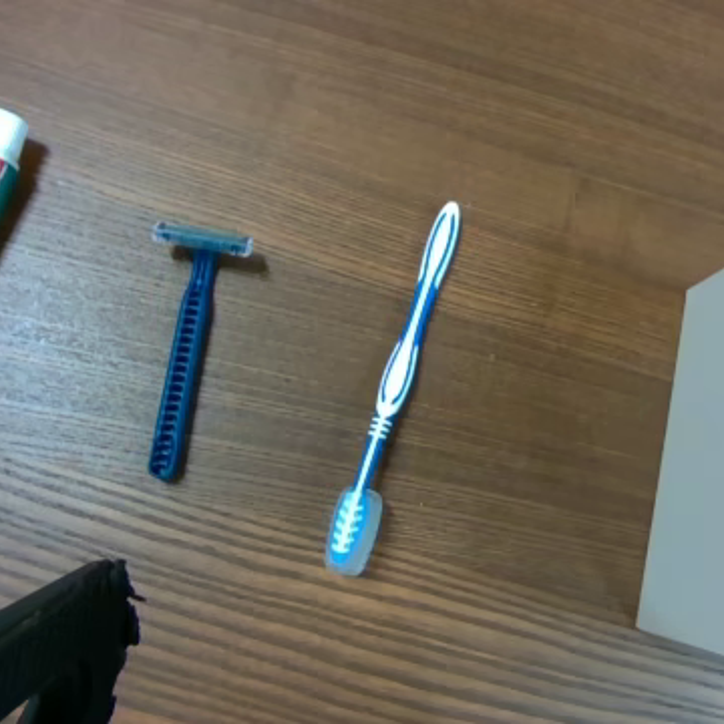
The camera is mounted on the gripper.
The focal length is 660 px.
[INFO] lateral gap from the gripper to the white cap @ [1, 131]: Left by 194mm.
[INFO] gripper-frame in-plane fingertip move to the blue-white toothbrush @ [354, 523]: Left by 38mm; down by 109mm.
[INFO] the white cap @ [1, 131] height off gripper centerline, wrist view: Up by 39mm.
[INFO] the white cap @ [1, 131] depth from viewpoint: 281mm.
